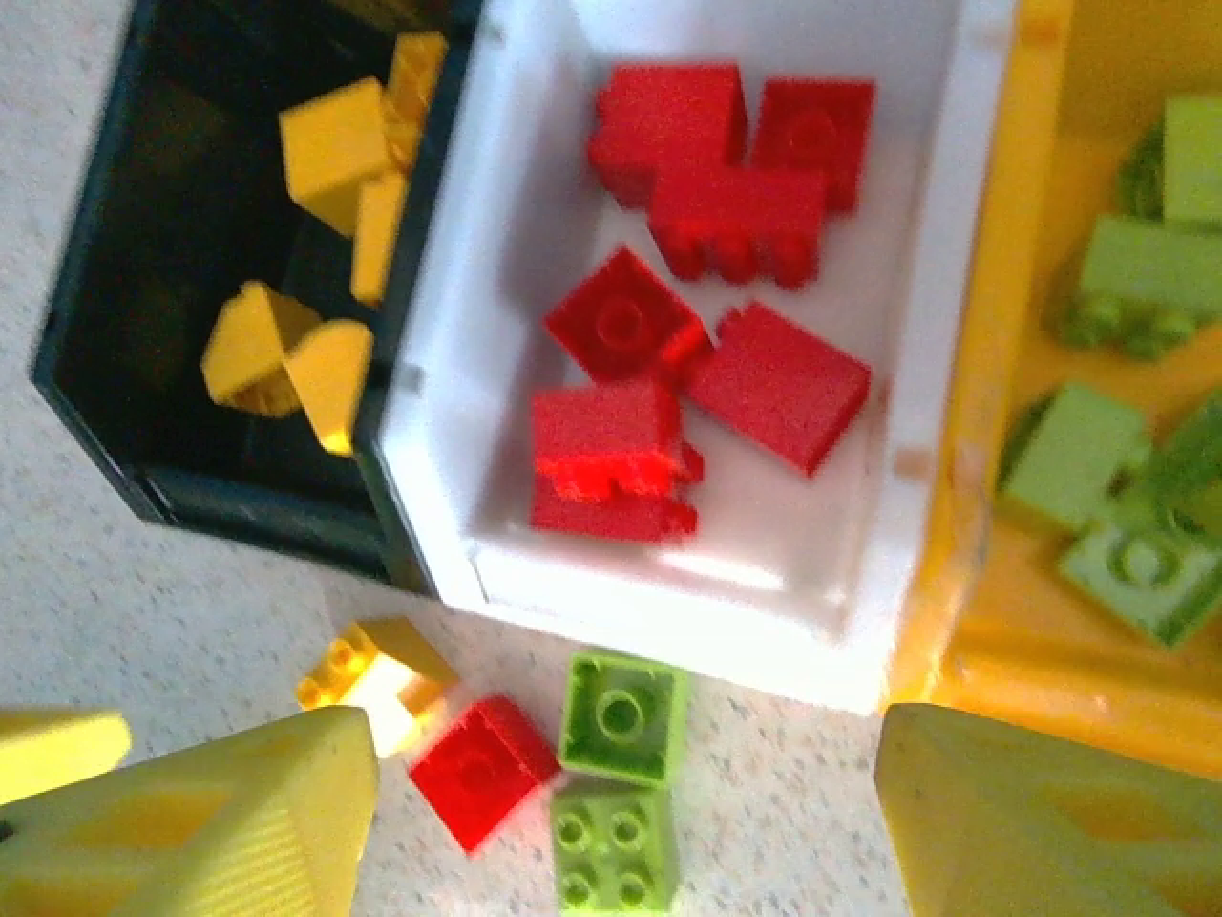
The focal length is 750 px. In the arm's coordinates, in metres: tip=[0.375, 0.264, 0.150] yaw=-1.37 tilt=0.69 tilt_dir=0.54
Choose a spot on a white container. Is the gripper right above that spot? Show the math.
White container: pixel (783, 600)
Where the gripper would land: (732, 674)
Gap right in the image ≈ 0.014 m
Gap up in the image ≈ 0.018 m
Image right, in the arm's axes = (cos(yaw), sin(yaw)) = (cos(-1.37), sin(-1.37)) = (0.199, -0.980)
Image up, in the arm's axes = (-sin(yaw), cos(yaw)) = (0.980, 0.199)
Move = gap right × image right + gap up × image up = 0.014 × (0.199, -0.980) + 0.018 × (0.980, 0.199) = (0.020, -0.010) m
Target = tip + move = (0.375, 0.264) + (0.020, -0.010) = (0.395, 0.254) m
Length of the move = √(0.020² + (-0.010)²) = 0.022 m
Lined up (within 0.02 m)? 0.022 ≥ 0.02, so no
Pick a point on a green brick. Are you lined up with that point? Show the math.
Green brick: pixel (625, 705)
Where the gripper would land: (732, 674)
Gap right in the image ≈ -0.033 m
Gap up in the image ≈ -0.011 m
Image right, in the arm's axes = (cos(yaw), sin(yaw)) = (cos(-1.37), sin(-1.37)) = (0.199, -0.980)
Image up, in the arm's axes = (-sin(yaw), cos(yaw)) = (0.980, 0.199)
Move = gap right × image right + gap up × image up = -0.033 × (0.199, -0.980) + (-0.011) × (0.980, 0.199) = (-0.017, 0.030) m
Target = tip + move = (0.375, 0.264) + (-0.017, 0.030) = (0.358, 0.294) m
Length of the move = √((-0.017)² + 0.030²) = 0.034 m
Lined up (within 0.02 m)? 0.034 ≥ 0.02, so no
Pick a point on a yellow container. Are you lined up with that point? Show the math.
Yellow container: pixel (999, 640)
Where the gripper would land: (732, 674)
Gap right in the image ≈ 0.065 m
Gap up in the image ≈ 0.007 m
Image right, in the arm's axes = (cos(yaw), sin(yaw)) = (cos(-1.37), sin(-1.37)) = (0.199, -0.980)
Image up, in the arm's axes = (-sin(yaw), cos(yaw)) = (0.980, 0.199)
Move = gap right × image right + gap up × image up = 0.065 × (0.199, -0.980) + 0.007 × (0.980, 0.199) = (0.020, -0.062) m
Target = tip + move = (0.375, 0.264) + (0.020, -0.062) = (0.395, 0.202) m
Length of the move = √(0.020² + (-0.062)²) = 0.065 m
Lined up (within 0.02 m)? 0.065 ≥ 0.02, so no
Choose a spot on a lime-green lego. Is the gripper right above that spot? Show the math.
Lime-green lego: pixel (613, 835)
Where the gripper would land: (732, 674)
Gap right in the image ≈ -0.036 m
Gap up in the image ≈ -0.045 m
Image right, in the arm's axes = (cos(yaw), sin(yaw)) = (cos(-1.37), sin(-1.37)) = (0.199, -0.980)
Image up, in the arm's axes = (-sin(yaw), cos(yaw)) = (0.980, 0.199)
Move = gap right × image right + gap up × image up = -0.036 × (0.199, -0.980) + (-0.045) × (0.980, 0.199) = (-0.051, 0.026) m
Target = tip + move = (0.375, 0.264) + (-0.051, 0.026) = (0.324, 0.290) m
Length of the move = √((-0.051)² + 0.026²) = 0.057 m
Lined up (within 0.02 m)? 0.057 ≥ 0.02, so no
